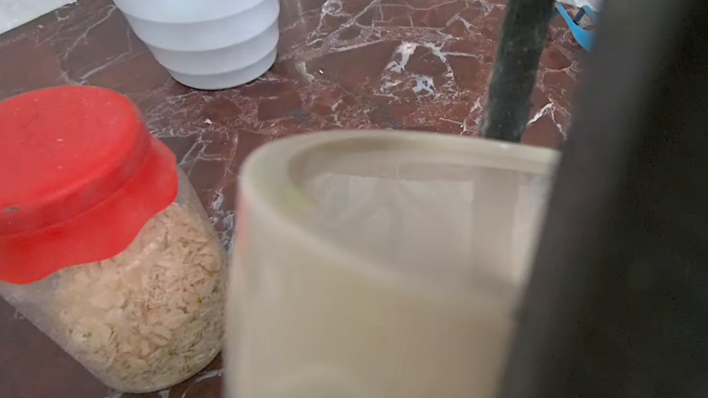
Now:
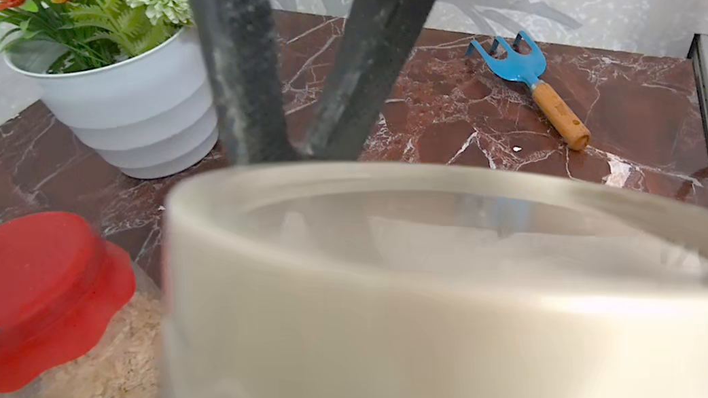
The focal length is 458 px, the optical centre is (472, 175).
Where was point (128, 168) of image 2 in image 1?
[179, 74]
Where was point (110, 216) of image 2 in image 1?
[154, 119]
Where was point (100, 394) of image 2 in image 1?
[120, 306]
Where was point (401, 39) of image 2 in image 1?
moved
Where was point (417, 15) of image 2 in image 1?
moved
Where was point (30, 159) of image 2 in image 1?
[81, 48]
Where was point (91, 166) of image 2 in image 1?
[141, 65]
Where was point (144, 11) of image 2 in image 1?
out of view
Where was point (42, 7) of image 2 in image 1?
out of view
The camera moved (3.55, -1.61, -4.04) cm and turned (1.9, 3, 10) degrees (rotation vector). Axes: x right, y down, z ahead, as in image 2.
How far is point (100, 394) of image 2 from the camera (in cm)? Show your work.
In image 1: (120, 306)
Lens distortion: small, but non-square pixels can throw off triangulation
Depth by eye ≈ 21.4 cm
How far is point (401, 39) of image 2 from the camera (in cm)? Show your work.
In image 1: it moved, so can't triangulate
Depth by eye ≈ 10.3 cm
